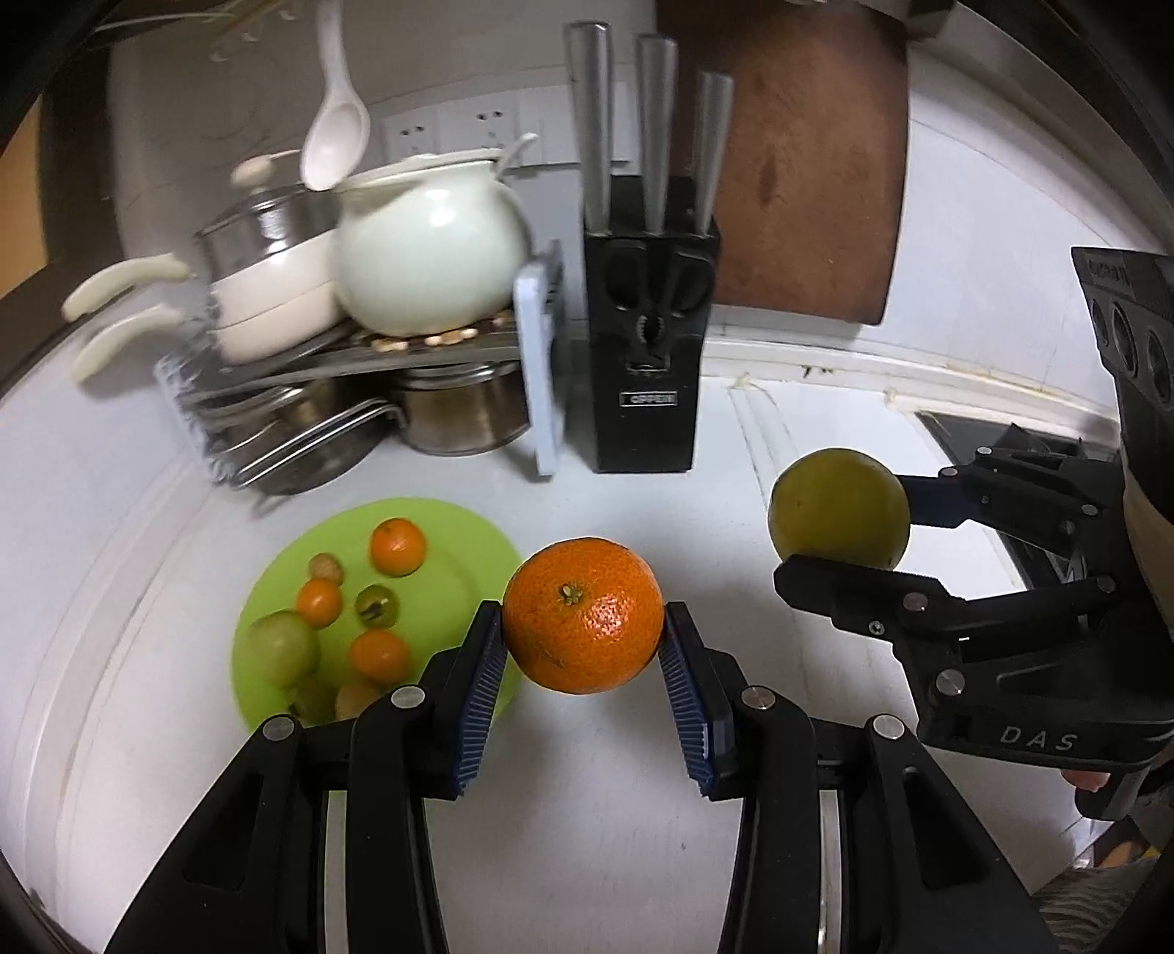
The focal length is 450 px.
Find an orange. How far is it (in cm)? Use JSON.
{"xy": [580, 607], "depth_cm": 10.1}
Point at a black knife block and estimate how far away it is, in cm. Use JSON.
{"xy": [646, 343], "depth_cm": 30.3}
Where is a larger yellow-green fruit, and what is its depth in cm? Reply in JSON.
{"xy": [837, 505], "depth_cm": 11.7}
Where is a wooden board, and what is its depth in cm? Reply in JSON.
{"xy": [813, 177], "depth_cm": 31.4}
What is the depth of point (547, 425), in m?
0.32
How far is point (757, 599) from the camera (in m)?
0.28
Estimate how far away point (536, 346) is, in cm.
27.7
